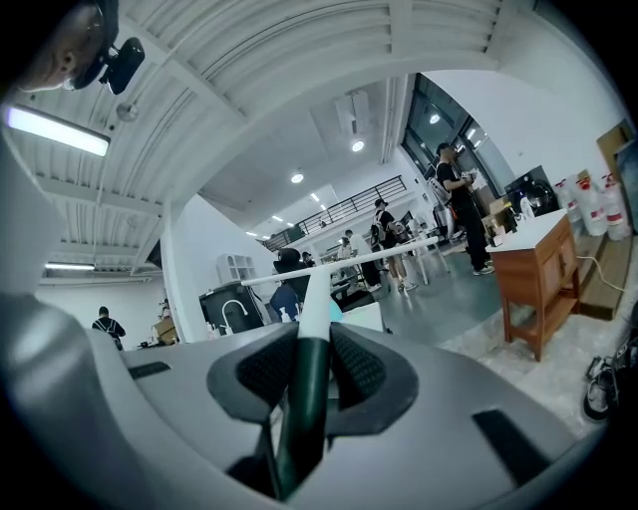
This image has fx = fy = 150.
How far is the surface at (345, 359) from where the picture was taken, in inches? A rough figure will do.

It's roughly 3 in from the lens.

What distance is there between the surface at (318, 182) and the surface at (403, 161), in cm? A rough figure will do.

The distance is about 358 cm.

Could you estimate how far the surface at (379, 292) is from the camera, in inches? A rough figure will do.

Depth: 109 in.

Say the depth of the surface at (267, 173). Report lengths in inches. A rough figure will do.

It's about 190 in away.

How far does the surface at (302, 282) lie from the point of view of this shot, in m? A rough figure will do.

About 1.28 m from the camera.

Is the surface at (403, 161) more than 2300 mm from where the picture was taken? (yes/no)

Yes

